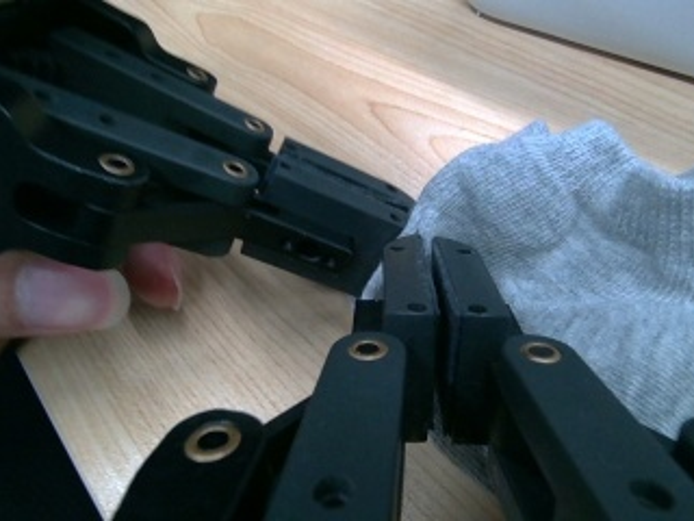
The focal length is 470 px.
In this picture, how far from the camera is the spot at <135, 215>?
It's about 8.4 cm away.
Let me know the depth of the spot at <276, 174>.
Roughly 10.1 cm.
what depth is the spot at <671, 111> at
Depth: 14.4 cm.
What is the distance between the camera and the spot at <217, 291>?
That's 14.1 cm.
Could you check if the spot at <7, 480> is closer to the camera than 9 cm? Yes or no?
no
From the spot at <276, 174>, how far is the spot at <217, 291>?
About 5.4 cm, straight-line.
Could you estimate how far the spot at <486, 55> is from the camera?
That's 18.0 cm.
I need the actual distance from the spot at <486, 55> to the spot at <176, 81>, not the on-screen one.
roughly 12.2 cm
